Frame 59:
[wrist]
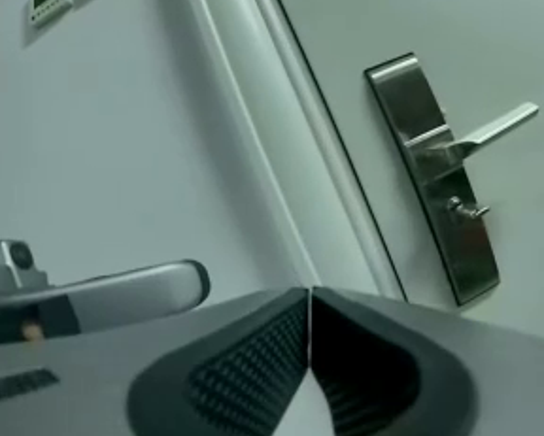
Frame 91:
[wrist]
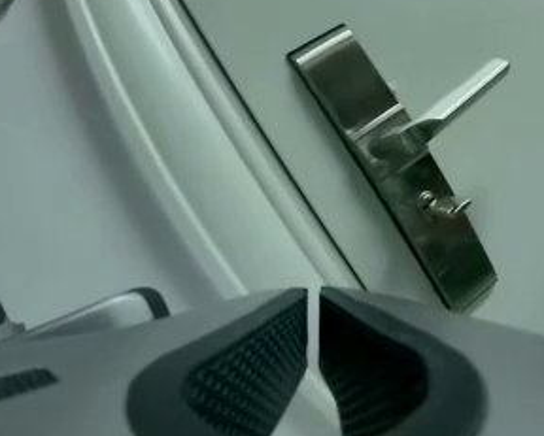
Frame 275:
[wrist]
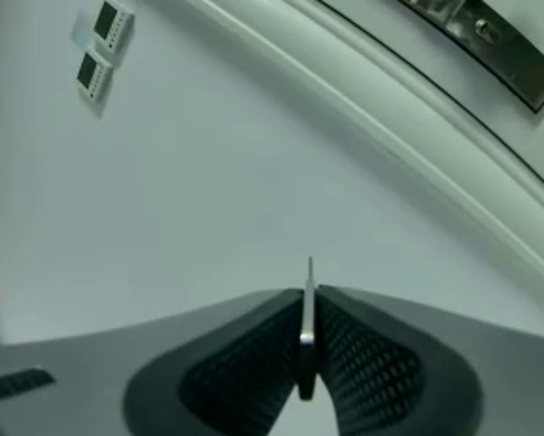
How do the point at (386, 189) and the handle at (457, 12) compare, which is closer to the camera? the handle at (457, 12)
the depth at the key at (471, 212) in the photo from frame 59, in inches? 11.9 inches
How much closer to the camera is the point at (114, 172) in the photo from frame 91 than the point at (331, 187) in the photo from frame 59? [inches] 2.1 inches
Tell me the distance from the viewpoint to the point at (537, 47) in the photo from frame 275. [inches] 9.1 inches
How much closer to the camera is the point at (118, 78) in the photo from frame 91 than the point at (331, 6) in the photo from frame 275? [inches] 2.9 inches
